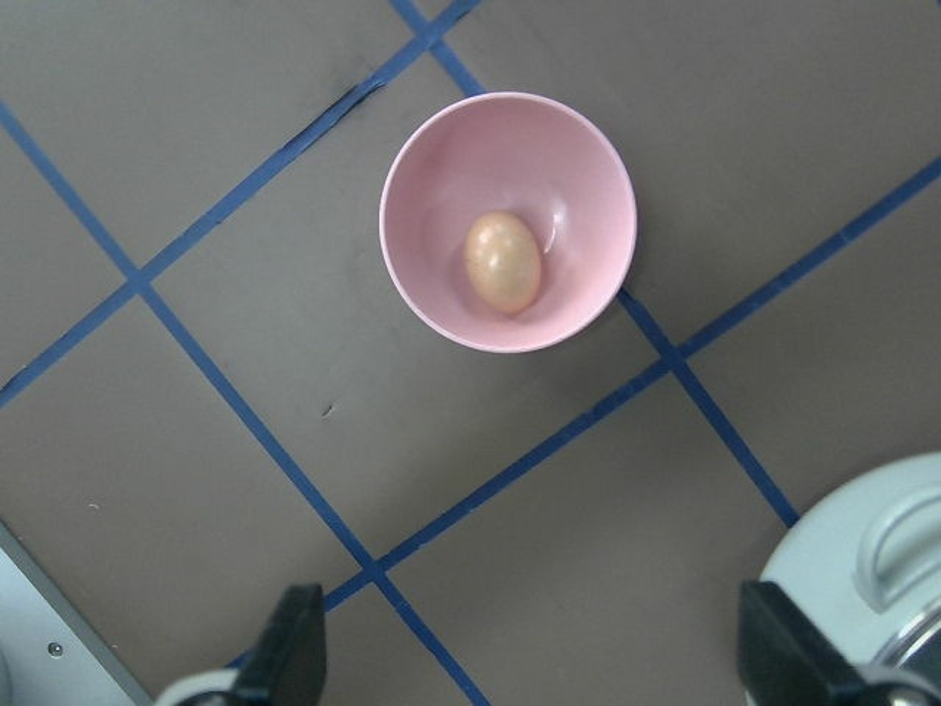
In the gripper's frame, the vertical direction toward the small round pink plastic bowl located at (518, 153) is up.
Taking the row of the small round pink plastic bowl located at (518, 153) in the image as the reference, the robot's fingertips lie below it.
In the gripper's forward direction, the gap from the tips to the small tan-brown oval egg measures 227 millimetres.
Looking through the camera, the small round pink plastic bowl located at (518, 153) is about 389 millimetres away.
